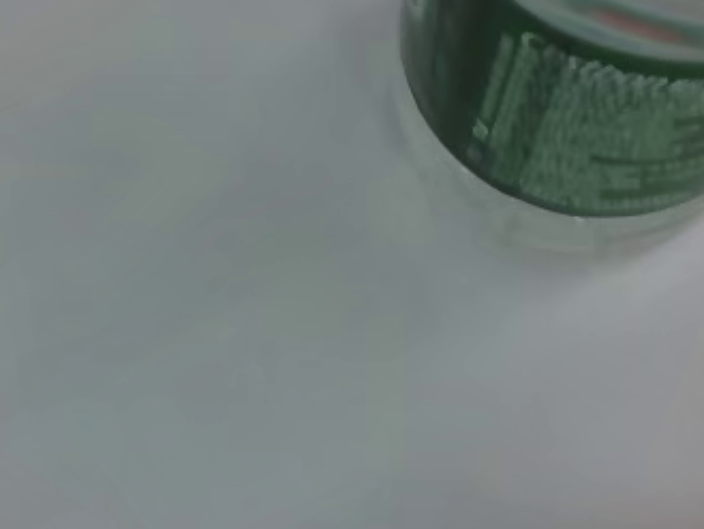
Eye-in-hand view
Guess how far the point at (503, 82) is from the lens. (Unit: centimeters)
16.4 centimeters
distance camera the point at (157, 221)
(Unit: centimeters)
22.2 centimeters
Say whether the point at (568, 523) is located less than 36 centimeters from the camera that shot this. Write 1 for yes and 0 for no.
1
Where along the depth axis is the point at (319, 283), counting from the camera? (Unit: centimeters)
22.0 centimeters
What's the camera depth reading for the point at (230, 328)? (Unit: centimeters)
21.7 centimeters
